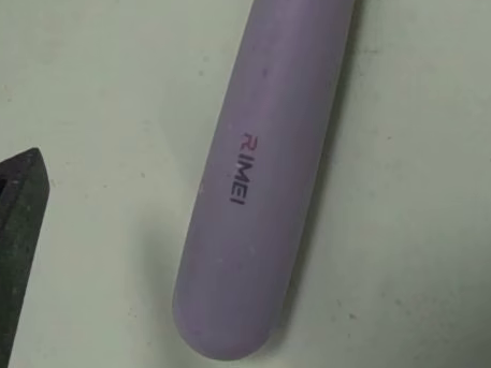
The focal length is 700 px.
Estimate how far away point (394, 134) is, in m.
0.138
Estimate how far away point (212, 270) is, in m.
0.138
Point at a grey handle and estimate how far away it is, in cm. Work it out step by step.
Pixel: (240, 251)
Endpoints: (211, 144), (317, 171)
Apparent span = √((317 - 211)² + (171 - 144)²) = 109 px
Real span ≈ 2.1 cm
Distance from the camera = focal length · real span / apparent span = 700 · 2.1 / 109 = 13.5 cm
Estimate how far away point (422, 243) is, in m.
0.140
